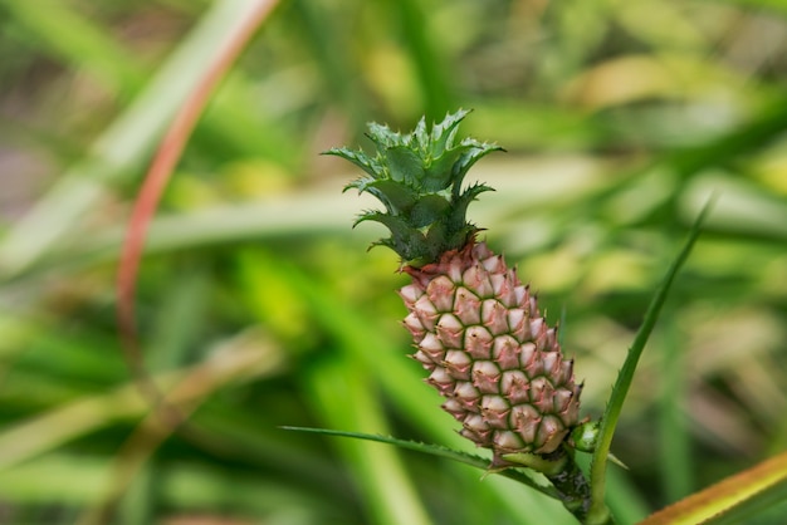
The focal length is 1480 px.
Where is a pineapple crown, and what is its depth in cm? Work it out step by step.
Position in the image: (420, 186)
Edges: (421, 118), (429, 263)
Size in pixels = sqrt((429 - 421)^2 + (263 - 118)^2) = 145 px
Physical size: about 5.9 cm
Depth = focal length * physical size / size in pixels = 1480 * 5.9 / 145 = 60.2 cm
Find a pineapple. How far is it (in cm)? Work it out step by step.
Position in the image: (465, 297)
Edges: (385, 126), (536, 452)
Size in pixels = sqrt((536 - 385)^2 + (452 - 126)^2) = 359 px
Physical size: about 14.9 cm
Depth = focal length * physical size / size in pixels = 1480 * 14.9 / 359 = 61.4 cm
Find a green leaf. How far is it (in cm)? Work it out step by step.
Position in the image: (440, 454)
Edges: (282, 428), (556, 491)
Size in pixels = sqrt((556 - 282)^2 + (491 - 428)^2) = 281 px
Physical size: about 11.8 cm
Depth = focal length * physical size / size in pixels = 1480 * 11.8 / 281 = 62.1 cm
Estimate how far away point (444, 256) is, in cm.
61.4
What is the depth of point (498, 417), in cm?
61.3
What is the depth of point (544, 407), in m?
0.618
